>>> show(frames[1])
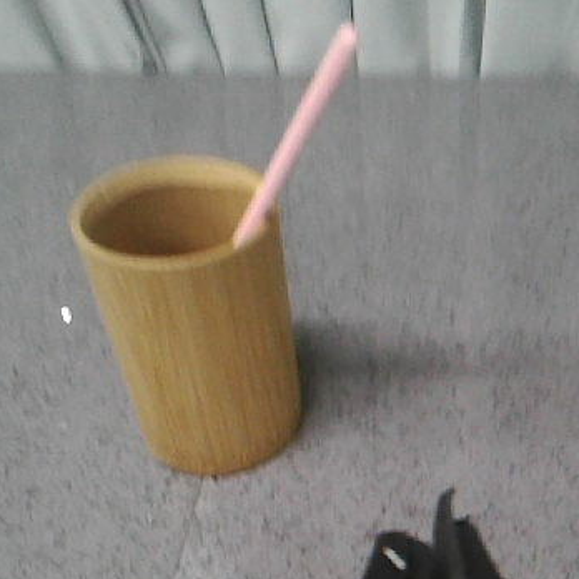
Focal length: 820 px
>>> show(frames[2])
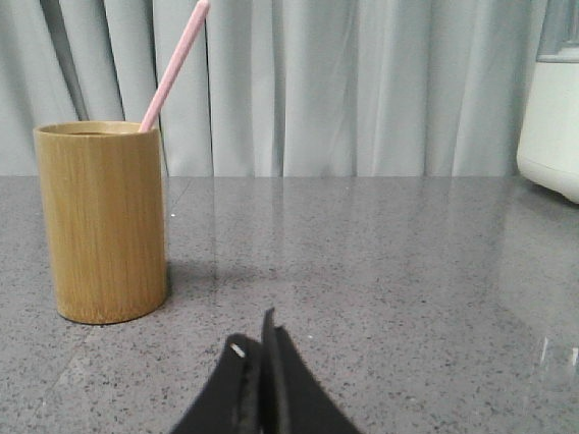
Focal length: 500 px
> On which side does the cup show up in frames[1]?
left
